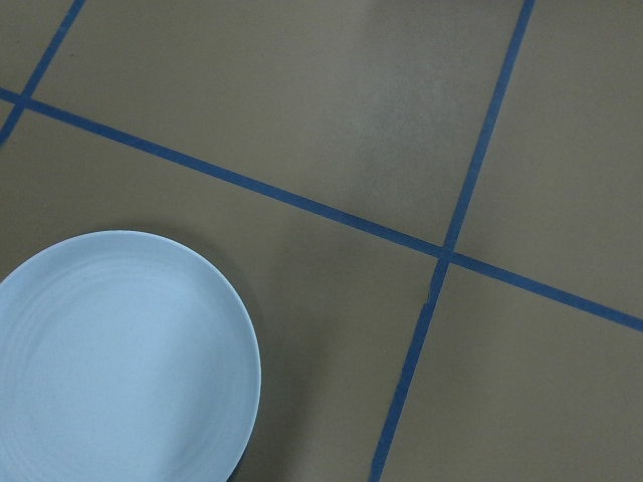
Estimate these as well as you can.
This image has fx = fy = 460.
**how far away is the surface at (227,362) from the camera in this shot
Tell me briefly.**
Roughly 14.8 inches.

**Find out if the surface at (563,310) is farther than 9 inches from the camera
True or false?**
true

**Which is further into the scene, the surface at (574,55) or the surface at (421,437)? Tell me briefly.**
I'd go with the surface at (574,55).

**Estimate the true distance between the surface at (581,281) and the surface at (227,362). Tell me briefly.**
roughly 12.1 inches

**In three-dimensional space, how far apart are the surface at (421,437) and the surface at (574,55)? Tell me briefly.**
Looks like 15.0 inches.

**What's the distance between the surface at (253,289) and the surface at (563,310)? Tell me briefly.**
Around 10.4 inches, point to point.

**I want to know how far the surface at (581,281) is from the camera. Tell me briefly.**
I'd estimate 15.8 inches.

